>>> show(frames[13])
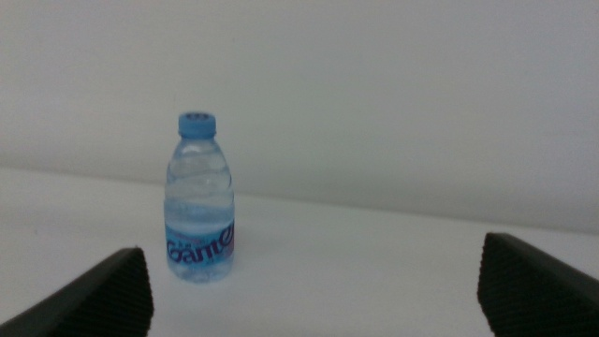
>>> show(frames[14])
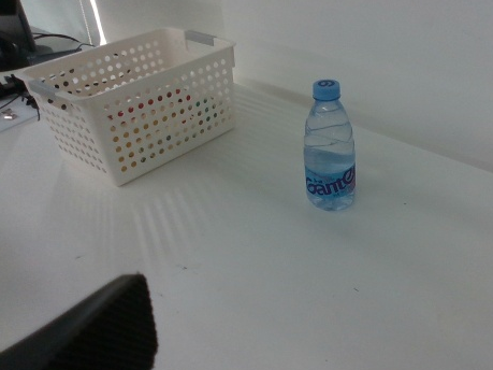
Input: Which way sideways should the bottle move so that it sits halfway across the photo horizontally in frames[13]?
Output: Right.
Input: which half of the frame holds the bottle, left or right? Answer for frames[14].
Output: Right.
